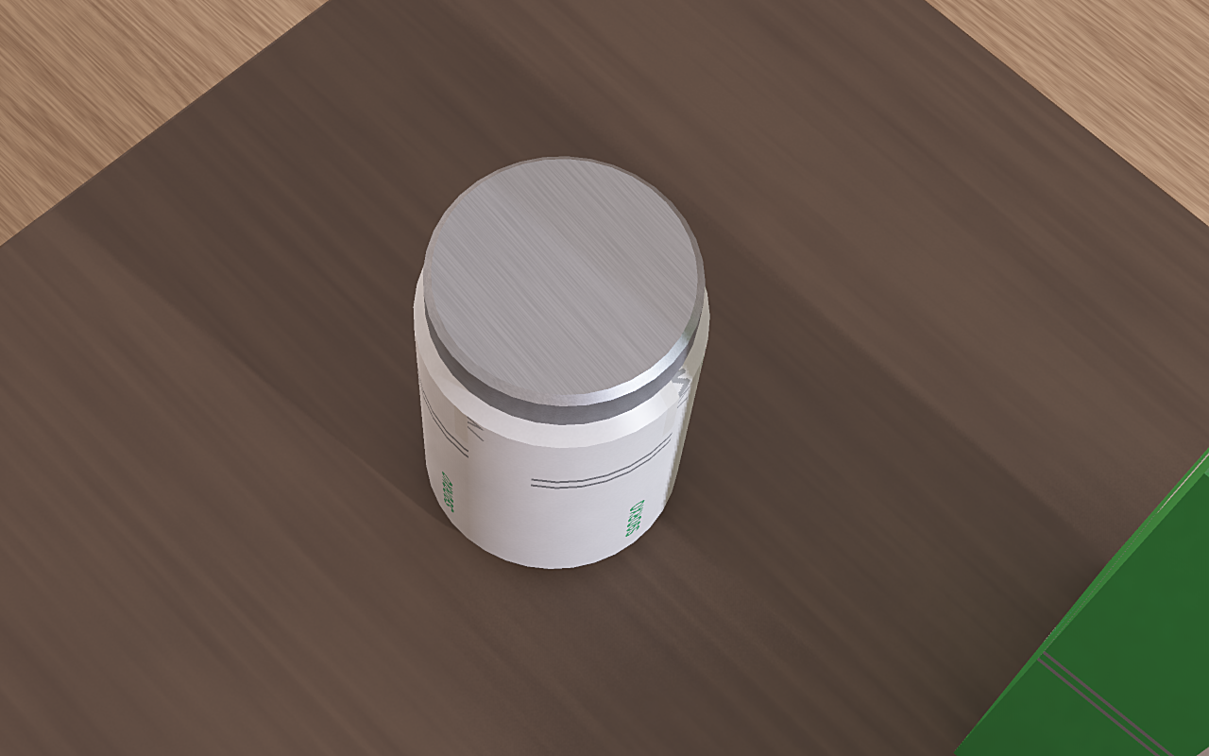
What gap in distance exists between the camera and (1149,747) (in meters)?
0.434

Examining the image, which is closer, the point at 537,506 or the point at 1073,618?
the point at 1073,618

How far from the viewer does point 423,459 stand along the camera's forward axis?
0.554m

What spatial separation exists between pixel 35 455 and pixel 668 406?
20.0 cm

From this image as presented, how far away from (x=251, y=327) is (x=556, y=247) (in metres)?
0.148

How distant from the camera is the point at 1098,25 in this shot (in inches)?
67.12

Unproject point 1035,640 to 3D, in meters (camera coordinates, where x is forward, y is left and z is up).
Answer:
(0.540, -0.123, -0.075)

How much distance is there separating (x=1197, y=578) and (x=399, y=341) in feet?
0.898

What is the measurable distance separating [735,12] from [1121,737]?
0.287 meters

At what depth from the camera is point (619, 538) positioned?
52.7 centimetres

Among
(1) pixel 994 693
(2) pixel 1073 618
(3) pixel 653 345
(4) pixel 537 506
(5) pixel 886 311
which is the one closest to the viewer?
(2) pixel 1073 618

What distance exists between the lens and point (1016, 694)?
18.32 inches

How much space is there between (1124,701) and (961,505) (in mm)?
136

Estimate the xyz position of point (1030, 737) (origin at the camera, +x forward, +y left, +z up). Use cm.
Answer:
(47.8, -10.8, -9.1)

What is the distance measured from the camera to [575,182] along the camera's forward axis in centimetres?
46.4

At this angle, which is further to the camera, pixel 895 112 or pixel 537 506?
pixel 895 112

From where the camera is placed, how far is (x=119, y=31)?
1.648 meters

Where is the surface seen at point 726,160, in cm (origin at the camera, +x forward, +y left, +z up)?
(60.2, -3.9, 6.9)

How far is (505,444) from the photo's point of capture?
460 mm

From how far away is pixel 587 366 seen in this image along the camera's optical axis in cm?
44.3

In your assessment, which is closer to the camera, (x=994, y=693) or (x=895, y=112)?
(x=994, y=693)

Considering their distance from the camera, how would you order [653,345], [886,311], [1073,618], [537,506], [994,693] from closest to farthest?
1. [1073,618]
2. [653,345]
3. [537,506]
4. [994,693]
5. [886,311]

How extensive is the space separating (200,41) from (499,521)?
1.228 meters
